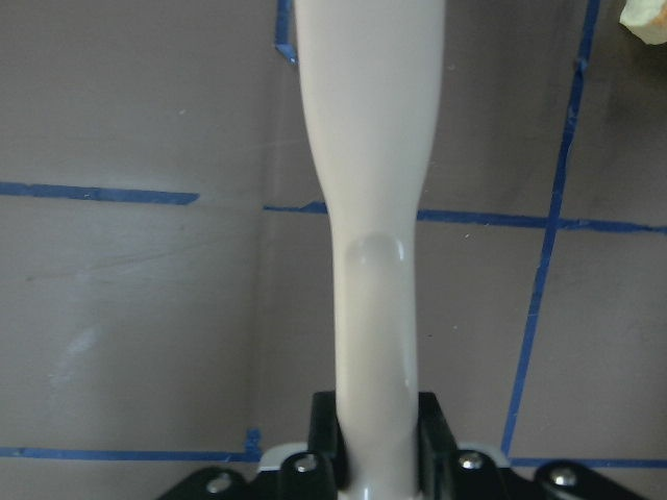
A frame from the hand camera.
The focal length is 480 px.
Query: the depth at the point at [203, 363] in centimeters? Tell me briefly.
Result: 42.7cm or so.
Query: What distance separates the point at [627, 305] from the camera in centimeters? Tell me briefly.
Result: About 44.6cm.
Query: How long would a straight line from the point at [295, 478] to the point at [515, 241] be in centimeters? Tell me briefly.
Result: Somewhere around 36.0cm.
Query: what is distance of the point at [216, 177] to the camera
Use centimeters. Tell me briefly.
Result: Somewhere near 39.0cm.
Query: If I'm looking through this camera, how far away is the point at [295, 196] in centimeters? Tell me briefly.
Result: 39.8cm from the camera.
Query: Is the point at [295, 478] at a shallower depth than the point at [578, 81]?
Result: yes
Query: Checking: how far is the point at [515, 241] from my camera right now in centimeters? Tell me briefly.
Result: The depth is 42.2cm.
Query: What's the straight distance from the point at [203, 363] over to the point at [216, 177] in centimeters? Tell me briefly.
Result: Roughly 16.4cm in a straight line.
